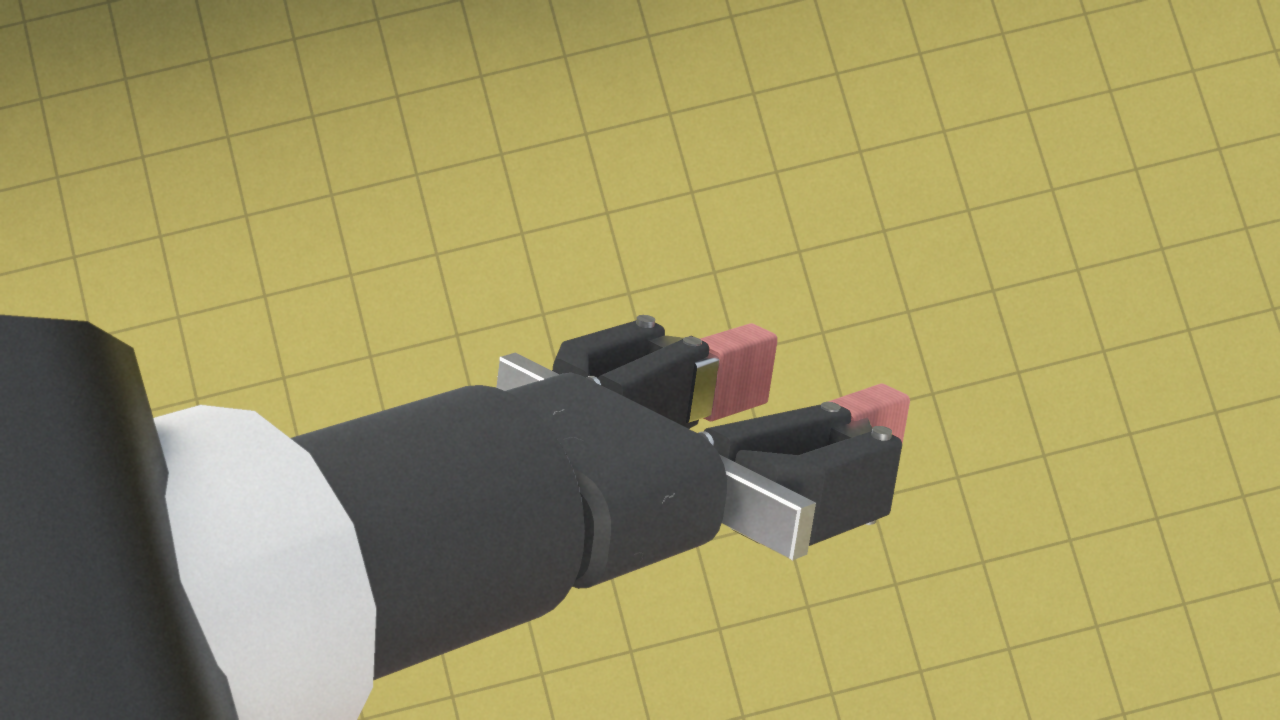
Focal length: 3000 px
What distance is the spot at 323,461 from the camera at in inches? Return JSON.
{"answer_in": 23.0}
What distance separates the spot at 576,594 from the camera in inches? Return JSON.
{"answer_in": 35.2}
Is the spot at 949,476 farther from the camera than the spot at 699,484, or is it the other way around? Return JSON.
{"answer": "spot at 949,476"}
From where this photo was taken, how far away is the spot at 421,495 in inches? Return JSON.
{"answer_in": 23.2}
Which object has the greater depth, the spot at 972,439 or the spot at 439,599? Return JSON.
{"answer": "spot at 972,439"}
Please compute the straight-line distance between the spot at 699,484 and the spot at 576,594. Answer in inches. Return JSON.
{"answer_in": 10.2}
